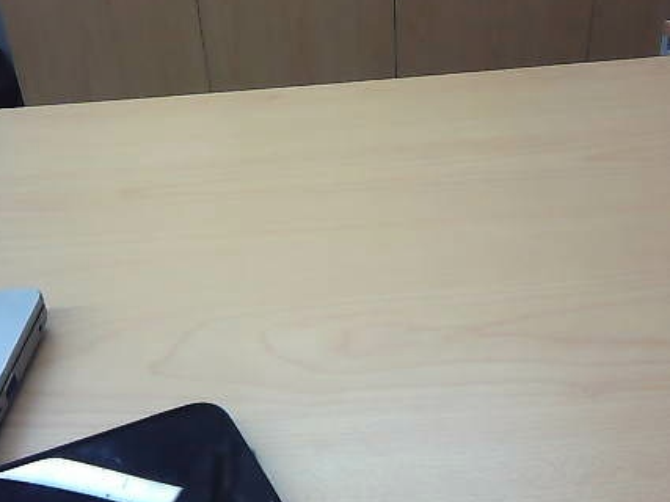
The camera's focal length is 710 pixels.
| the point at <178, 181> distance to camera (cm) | 53.8 |
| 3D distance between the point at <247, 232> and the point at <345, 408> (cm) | 17.3 |
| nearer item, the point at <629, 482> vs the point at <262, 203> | point at <629, 482> |
